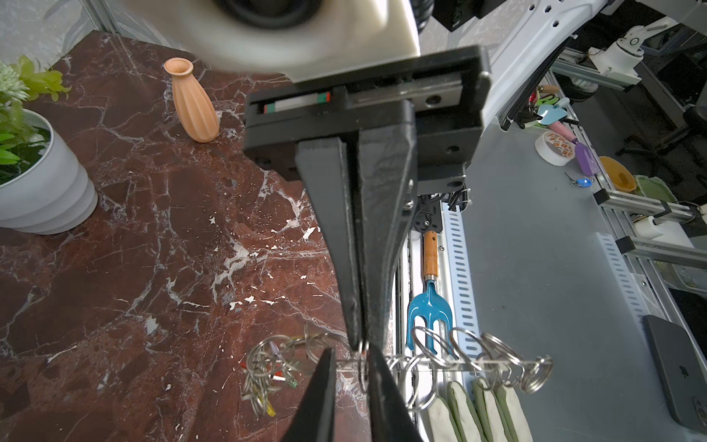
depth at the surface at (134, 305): 335 millimeters
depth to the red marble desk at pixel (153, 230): 387 millimeters
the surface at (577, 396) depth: 385 millimeters
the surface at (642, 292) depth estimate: 503 millimeters
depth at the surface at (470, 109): 101 millimeters
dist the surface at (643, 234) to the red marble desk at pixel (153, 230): 1015 millimeters
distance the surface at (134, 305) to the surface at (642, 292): 900 millimeters
